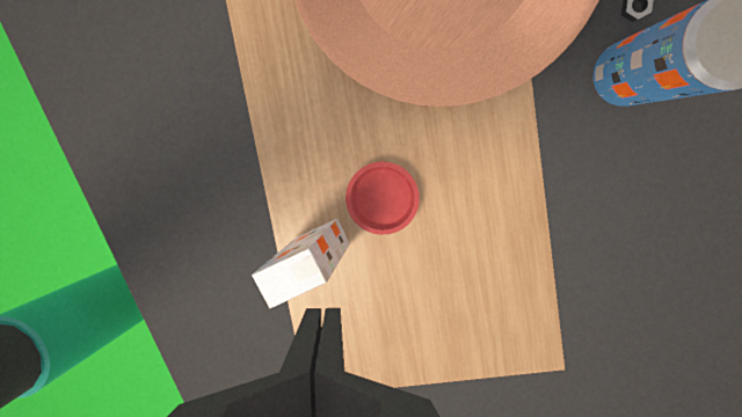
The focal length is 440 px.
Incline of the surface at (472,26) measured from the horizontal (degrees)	0
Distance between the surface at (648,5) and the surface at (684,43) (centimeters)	13.6
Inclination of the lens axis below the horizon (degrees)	79
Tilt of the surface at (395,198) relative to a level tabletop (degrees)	0
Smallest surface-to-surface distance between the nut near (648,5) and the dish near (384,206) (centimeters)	21.6
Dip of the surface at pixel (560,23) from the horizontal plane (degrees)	24
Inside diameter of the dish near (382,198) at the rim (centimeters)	5.7
